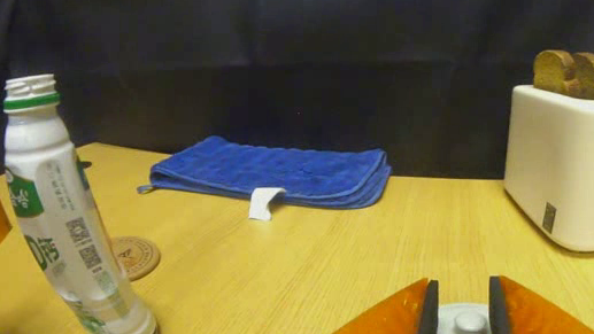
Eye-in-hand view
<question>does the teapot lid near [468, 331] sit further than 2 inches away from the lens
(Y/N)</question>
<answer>Y.</answer>
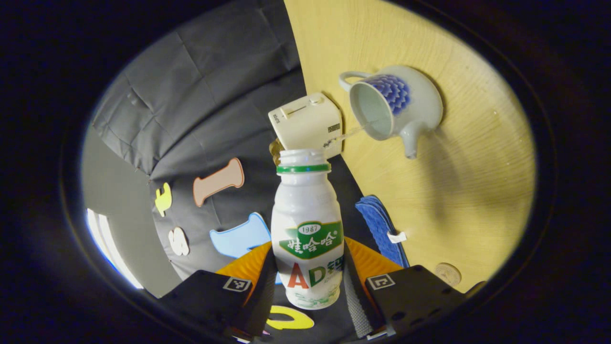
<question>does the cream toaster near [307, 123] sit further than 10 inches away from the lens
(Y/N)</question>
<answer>Y.</answer>
